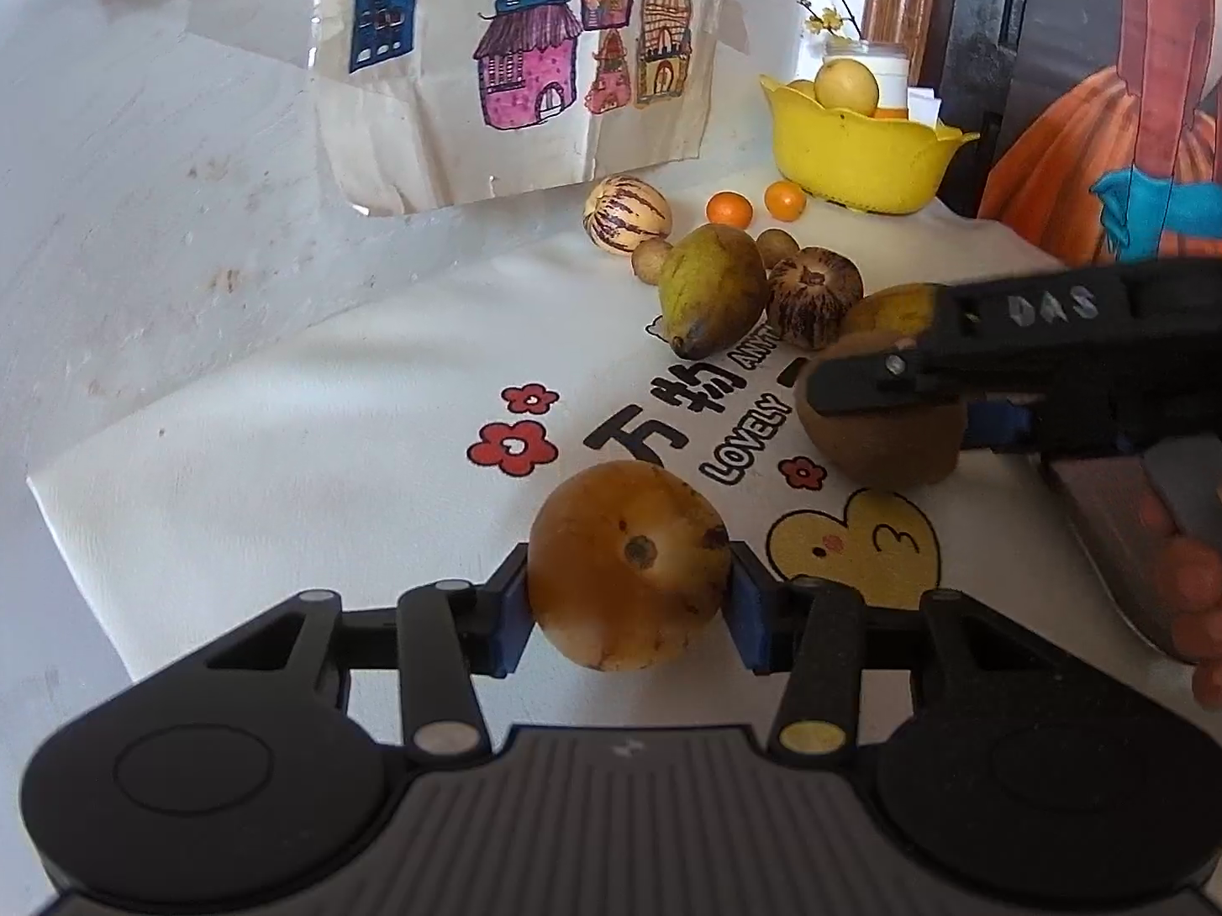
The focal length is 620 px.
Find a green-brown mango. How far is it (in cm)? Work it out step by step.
Location: (712, 291)
Opposite edges: (687, 235), (731, 346)
Span in the image = sqrt((731 - 687)^2 + (346 - 235)^2) = 119 px
Physical span: about 5.6 cm
Depth = focal length * physical span / span in the image = 620 * 5.6 / 119 = 29.2 cm
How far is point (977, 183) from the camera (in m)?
0.773
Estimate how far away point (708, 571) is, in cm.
12.6
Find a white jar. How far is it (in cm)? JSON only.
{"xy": [876, 68], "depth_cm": 46.4}
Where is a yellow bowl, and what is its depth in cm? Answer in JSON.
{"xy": [862, 159], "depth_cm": 48.7}
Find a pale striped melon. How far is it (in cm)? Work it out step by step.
Location: (628, 213)
Opposite edges: (586, 229), (664, 197)
Span in the image = sqrt((664 - 586)^2 + (229 - 197)^2) = 84 px
Physical span: about 5.1 cm
Depth = focal length * physical span / span in the image = 620 * 5.1 / 84 = 37.6 cm
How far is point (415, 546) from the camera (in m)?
0.176
